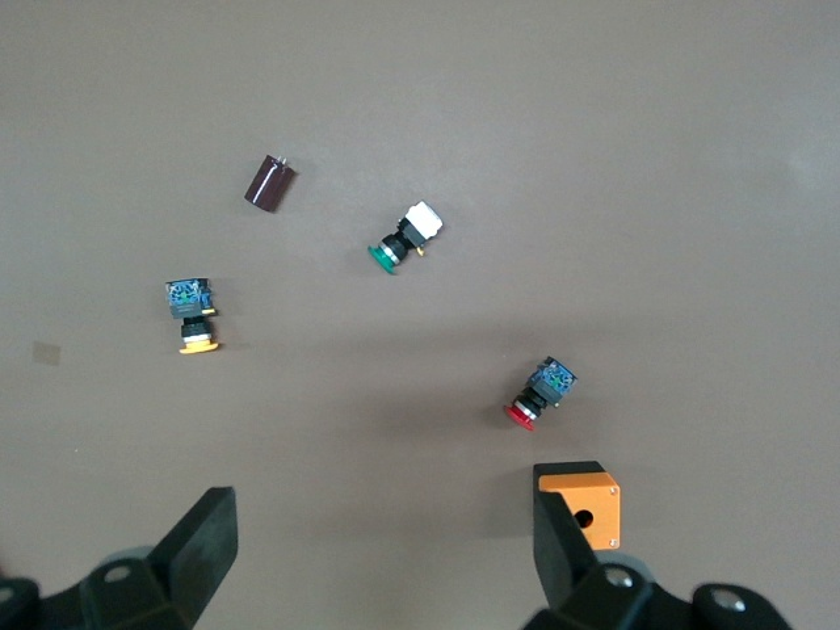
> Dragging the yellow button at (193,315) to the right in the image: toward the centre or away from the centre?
toward the centre
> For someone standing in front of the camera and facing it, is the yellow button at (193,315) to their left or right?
right
